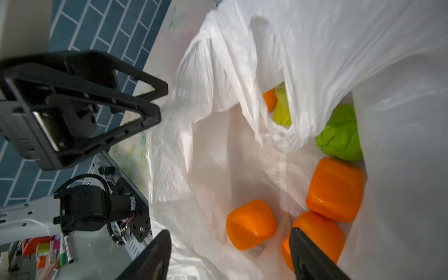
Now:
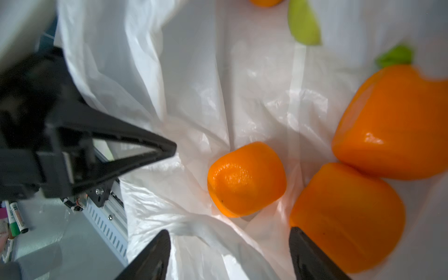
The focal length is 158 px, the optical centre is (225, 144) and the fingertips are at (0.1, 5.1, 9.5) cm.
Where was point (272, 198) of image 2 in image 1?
[268, 235]
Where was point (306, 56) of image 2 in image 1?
[287, 142]
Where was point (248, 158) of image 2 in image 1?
[251, 210]
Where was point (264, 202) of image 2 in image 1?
[262, 239]
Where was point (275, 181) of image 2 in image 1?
[269, 224]
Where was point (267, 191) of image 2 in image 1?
[264, 231]
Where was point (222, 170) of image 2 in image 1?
[235, 218]
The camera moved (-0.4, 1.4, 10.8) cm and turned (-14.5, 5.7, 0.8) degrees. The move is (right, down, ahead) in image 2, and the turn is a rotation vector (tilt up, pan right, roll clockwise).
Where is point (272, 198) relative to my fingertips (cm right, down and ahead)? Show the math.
Same point in image 1: (268, 235)
Lens distortion: small
With the camera's turn undone = (268, 235) rotated by (14.5, -5.7, -0.8) degrees = (249, 186)
Shift in x = 249 - 272 = -23 px
Pixels from centre = 249 - 225 = 24 px
Depth = (focal length · move right - pixels from centre · move ahead) / shift = (158 · (-0.4) - 24 · 10.8) / (-23) = (-63.2 - 259.2) / (-23) = -322.4 / (-23) = 14.0 cm
Right of the camera ≈ 4.2 cm
Down from the camera ≈ 4.5 cm
Offset = (right, down, depth) - fingertips = (4.2, 4.5, 14.0) - (0.1, 5.1, 9.5) = (4.1, -0.6, 4.5) cm
Between the fingers? no
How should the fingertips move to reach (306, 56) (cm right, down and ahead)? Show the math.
Same point in image 1: (287, 142)
Lens distortion: small, but non-square pixels can throw off triangulation
Depth ≈ 15.7 cm
Right of the camera ≈ 8.2 cm
Down from the camera ≈ -8.1 cm
Offset = (right, down, depth) - fingertips = (8.2, -8.1, 15.7) - (0.1, 5.1, 9.5) = (8.1, -13.2, 6.2) cm
Between the fingers? no
